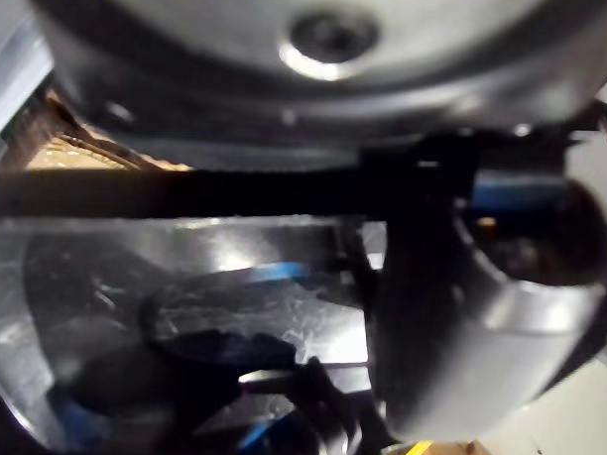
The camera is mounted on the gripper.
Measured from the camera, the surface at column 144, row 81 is 4.8 centimetres away.
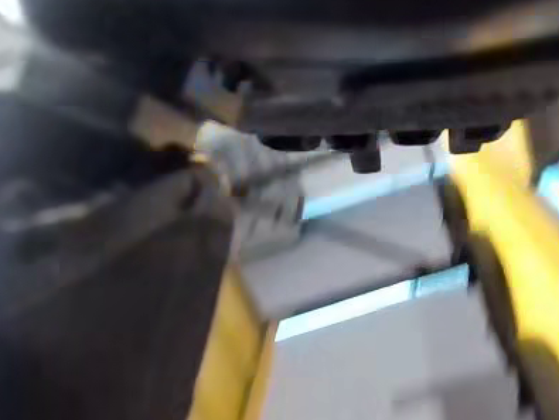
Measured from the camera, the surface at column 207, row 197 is 6.6 centimetres away.
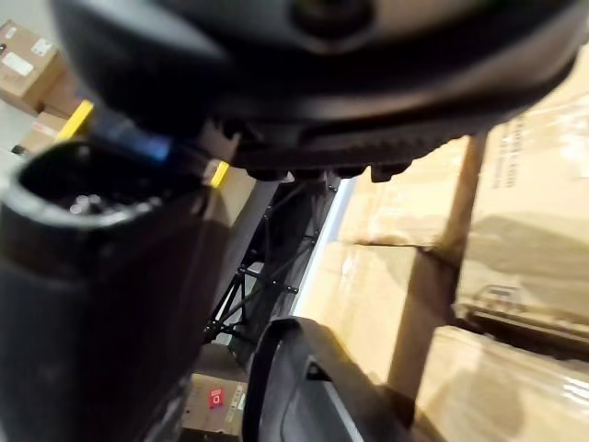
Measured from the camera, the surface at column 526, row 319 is 14.3 centimetres away.
